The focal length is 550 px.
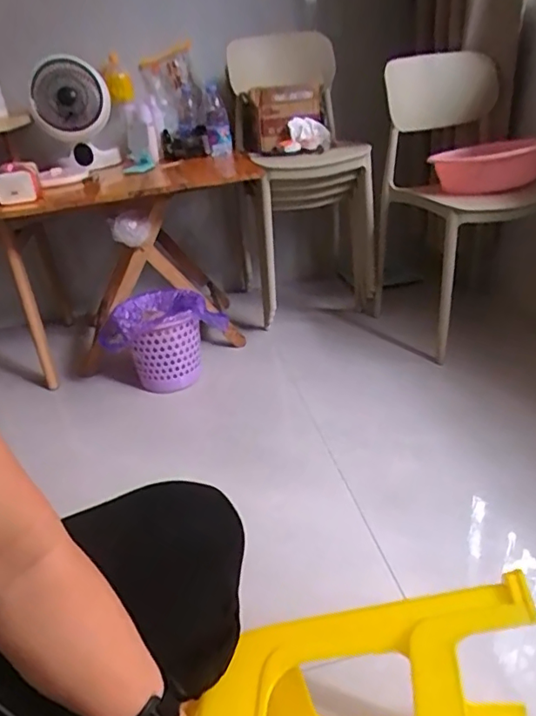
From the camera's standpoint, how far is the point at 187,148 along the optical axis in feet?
5.011

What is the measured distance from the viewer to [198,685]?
0.486 metres

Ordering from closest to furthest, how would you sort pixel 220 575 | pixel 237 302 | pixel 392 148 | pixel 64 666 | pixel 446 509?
pixel 64 666 → pixel 220 575 → pixel 446 509 → pixel 392 148 → pixel 237 302

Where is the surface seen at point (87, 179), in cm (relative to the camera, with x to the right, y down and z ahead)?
(-48.1, -47.7, 145.6)

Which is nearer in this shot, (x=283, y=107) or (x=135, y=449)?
(x=135, y=449)

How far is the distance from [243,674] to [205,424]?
2.719ft

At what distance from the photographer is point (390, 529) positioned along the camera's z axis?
1.033 meters

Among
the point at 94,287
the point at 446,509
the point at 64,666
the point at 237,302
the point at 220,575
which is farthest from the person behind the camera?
the point at 237,302

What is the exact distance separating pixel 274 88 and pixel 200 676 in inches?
55.35

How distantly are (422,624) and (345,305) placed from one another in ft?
4.562

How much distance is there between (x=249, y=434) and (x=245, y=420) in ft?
0.186

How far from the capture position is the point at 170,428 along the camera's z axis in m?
1.333

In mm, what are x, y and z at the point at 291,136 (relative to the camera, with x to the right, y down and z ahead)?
(62, -600, 1479)

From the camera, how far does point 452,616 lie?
48.0 cm

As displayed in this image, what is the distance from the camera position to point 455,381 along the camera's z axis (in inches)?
57.31

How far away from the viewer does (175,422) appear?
1.353 m

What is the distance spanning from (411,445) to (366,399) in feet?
0.684

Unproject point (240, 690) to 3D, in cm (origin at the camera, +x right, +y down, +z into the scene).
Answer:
(-2.6, 31.0, 51.0)

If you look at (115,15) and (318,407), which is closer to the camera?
(318,407)

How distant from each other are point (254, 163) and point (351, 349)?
1.889 ft

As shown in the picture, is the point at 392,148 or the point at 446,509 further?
the point at 392,148

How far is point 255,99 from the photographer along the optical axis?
1.452 metres

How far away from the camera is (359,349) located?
1.566 metres
